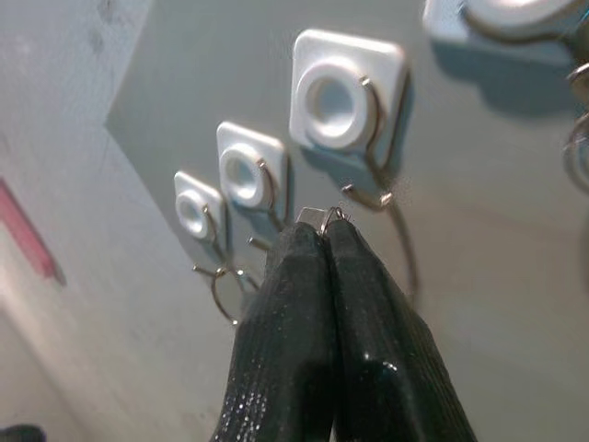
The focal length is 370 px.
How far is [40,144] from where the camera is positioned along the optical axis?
1.177 ft

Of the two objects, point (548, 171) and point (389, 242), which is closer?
point (548, 171)

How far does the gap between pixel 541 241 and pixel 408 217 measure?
3.8 cm

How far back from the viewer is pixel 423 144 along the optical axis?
0.364 feet

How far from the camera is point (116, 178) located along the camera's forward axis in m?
0.28

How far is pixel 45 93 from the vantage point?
294 millimetres

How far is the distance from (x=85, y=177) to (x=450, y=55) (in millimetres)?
321

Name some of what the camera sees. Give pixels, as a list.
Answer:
- ring [324, 215]

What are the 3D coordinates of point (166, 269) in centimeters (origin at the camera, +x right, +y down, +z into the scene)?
(-10.4, 4.1, 30.0)

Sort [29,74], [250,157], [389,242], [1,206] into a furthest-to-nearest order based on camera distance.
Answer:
[1,206], [29,74], [250,157], [389,242]

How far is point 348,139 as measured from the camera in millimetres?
122

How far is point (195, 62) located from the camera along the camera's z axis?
16.3 centimetres

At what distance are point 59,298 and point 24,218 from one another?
18.3 cm

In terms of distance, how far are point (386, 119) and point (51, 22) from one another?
0.24 meters

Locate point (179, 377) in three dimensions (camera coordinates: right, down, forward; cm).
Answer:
(-13.0, 17.7, 41.7)

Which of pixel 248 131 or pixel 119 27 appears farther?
pixel 119 27

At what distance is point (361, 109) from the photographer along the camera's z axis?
11.4 centimetres

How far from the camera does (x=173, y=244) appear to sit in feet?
0.88
